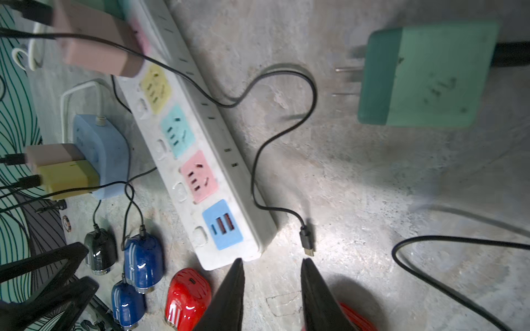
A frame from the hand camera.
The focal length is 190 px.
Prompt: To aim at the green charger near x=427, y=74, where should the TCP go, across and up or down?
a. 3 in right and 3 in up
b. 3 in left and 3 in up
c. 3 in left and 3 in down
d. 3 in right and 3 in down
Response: a

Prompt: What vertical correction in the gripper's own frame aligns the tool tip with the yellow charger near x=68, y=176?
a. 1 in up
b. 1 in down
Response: b

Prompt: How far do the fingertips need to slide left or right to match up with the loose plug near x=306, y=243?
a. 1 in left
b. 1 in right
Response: b

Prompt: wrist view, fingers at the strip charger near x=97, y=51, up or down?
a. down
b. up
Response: b

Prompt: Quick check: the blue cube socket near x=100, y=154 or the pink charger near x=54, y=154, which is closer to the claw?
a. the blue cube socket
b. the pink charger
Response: a

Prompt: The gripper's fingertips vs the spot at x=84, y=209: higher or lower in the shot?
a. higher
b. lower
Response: b

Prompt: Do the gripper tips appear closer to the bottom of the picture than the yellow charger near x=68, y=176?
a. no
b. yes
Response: b

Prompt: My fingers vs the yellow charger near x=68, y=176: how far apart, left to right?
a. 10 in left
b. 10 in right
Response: a

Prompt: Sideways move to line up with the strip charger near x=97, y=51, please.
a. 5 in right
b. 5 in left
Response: b

